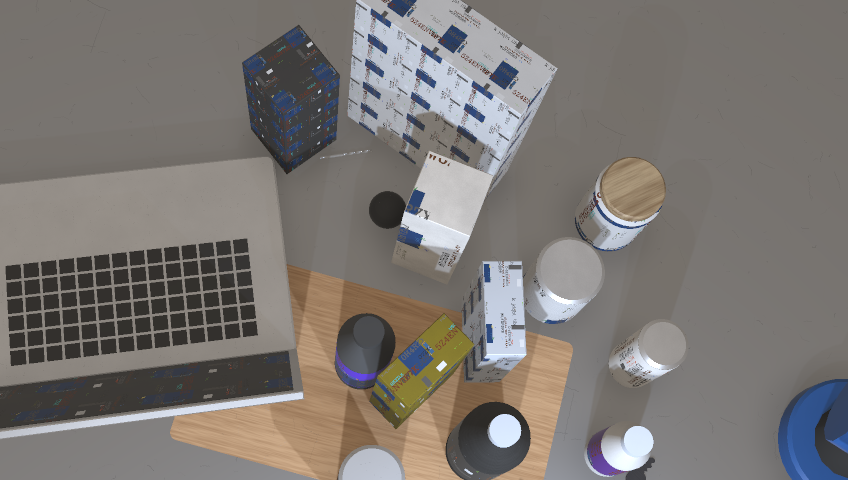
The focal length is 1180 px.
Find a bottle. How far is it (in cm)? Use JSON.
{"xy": [488, 442], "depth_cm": 112.4}
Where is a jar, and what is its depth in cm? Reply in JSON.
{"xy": [620, 203], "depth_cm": 124.8}
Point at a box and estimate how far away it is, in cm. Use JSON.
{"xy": [440, 217], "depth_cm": 115.0}
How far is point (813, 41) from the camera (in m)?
1.468
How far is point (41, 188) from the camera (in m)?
1.316
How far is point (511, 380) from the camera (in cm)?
131.8
